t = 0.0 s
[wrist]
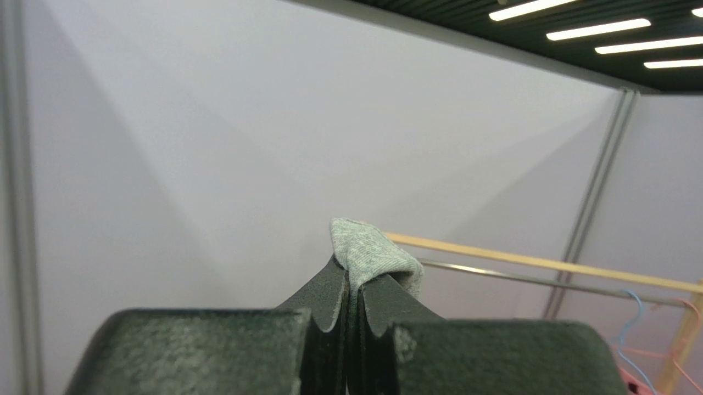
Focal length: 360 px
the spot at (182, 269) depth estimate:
68 centimeters
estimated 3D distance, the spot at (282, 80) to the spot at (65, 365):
67 centimeters
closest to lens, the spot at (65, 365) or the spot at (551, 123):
the spot at (65, 365)
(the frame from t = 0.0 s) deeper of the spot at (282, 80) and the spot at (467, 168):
the spot at (467, 168)
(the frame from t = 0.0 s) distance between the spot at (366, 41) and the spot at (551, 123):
51 centimeters
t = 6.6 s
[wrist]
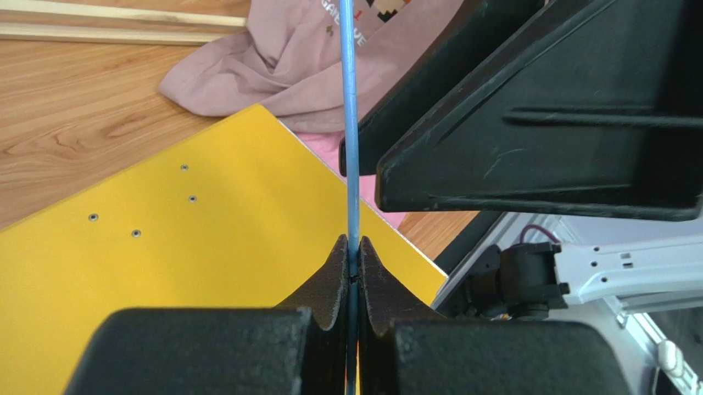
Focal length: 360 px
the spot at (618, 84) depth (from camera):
9 centimeters
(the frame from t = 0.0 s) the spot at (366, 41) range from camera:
66 centimeters
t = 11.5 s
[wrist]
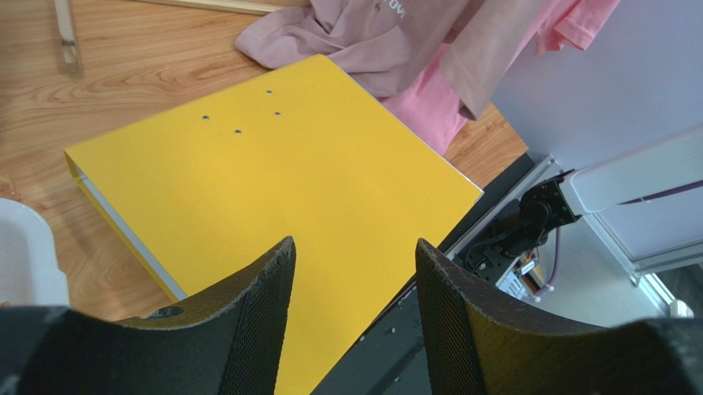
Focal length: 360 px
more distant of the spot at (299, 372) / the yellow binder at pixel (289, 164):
the yellow binder at pixel (289, 164)
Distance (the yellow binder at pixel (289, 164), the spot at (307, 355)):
18 centimeters
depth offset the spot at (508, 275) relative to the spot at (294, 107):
16 centimeters
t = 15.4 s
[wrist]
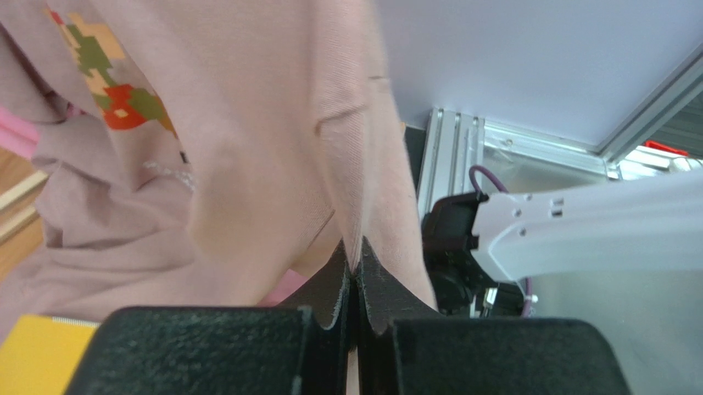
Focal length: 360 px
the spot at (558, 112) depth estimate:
55 centimeters
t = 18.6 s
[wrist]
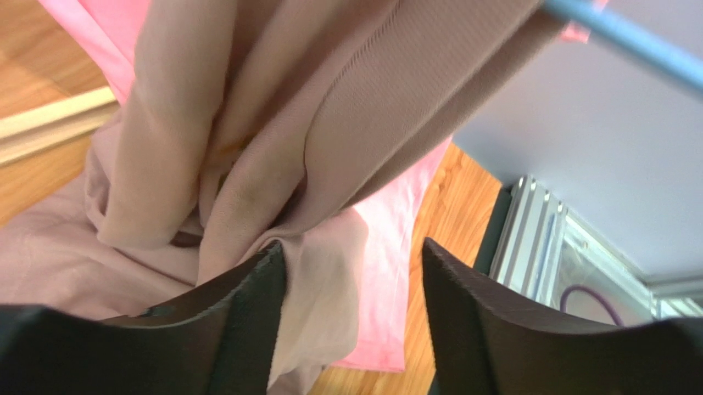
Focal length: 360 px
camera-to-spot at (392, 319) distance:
37 centimeters
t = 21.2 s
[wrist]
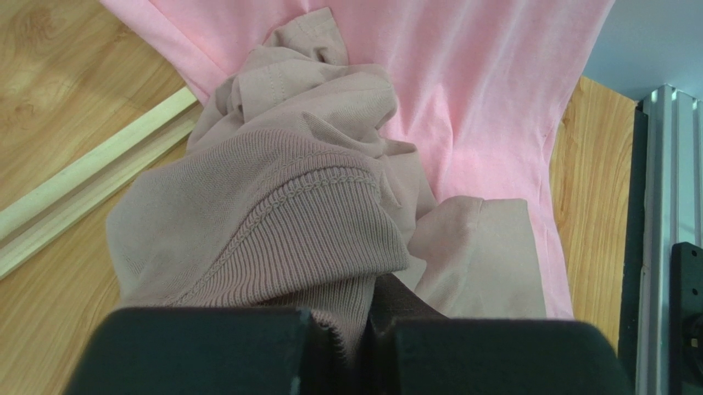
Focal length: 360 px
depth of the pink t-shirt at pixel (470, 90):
29 centimeters
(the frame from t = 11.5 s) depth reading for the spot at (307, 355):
27 centimeters
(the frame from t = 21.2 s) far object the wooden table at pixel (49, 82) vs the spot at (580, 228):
the spot at (580, 228)
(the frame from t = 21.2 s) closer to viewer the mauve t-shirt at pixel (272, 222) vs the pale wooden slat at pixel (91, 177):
the mauve t-shirt
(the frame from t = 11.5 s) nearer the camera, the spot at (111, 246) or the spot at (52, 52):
the spot at (111, 246)
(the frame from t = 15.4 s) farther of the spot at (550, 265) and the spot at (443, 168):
the spot at (443, 168)
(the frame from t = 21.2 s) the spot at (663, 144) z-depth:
41 centimeters
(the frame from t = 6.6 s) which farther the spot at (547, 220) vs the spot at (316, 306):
the spot at (547, 220)
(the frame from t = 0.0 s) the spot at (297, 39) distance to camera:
63 centimeters
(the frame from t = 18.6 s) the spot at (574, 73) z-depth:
41 centimeters
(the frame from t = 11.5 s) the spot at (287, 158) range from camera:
37 centimeters
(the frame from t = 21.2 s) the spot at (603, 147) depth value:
39 centimeters
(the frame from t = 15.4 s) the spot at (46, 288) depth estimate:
37 centimeters
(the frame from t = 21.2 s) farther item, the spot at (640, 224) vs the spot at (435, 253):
the spot at (640, 224)
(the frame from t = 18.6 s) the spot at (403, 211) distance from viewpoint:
41 centimeters
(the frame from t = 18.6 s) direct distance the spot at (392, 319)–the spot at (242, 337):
30 centimeters
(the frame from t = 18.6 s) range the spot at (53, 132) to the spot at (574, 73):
53 centimeters
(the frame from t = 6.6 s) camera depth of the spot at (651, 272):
36 centimeters
